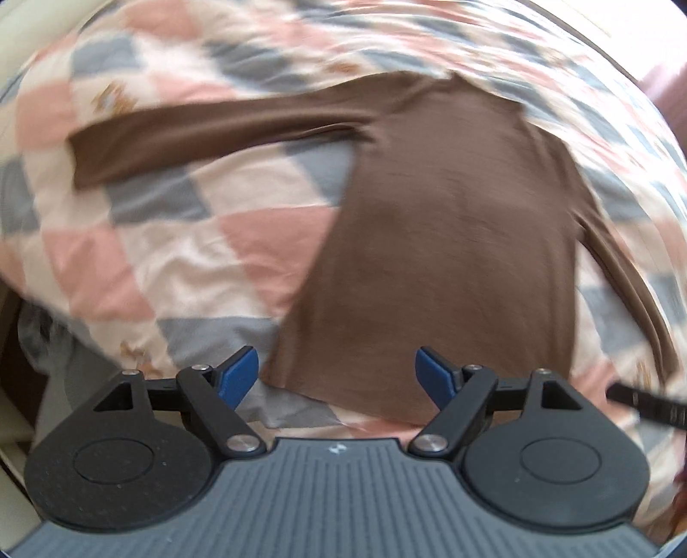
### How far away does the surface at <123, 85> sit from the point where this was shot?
About 30.9 cm

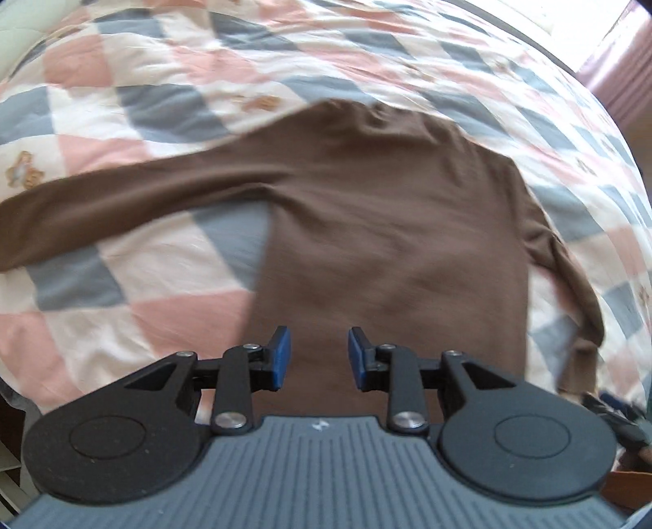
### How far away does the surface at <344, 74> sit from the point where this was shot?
About 47.8 cm

